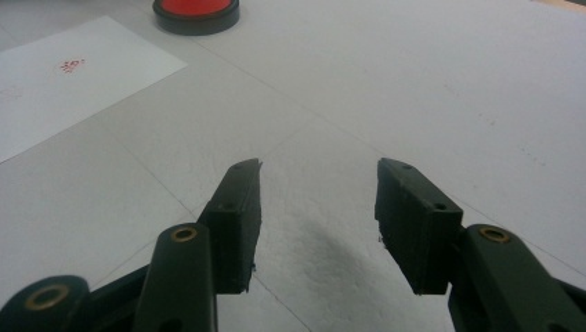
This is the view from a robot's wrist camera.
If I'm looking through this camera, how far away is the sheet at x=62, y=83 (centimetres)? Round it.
19cm or so.
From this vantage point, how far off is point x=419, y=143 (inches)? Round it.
It's roughly 7in from the lens.
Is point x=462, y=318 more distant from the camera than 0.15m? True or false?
False.
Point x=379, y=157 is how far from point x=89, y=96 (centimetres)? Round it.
Somewhere around 18cm.
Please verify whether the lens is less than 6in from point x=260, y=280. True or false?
True.
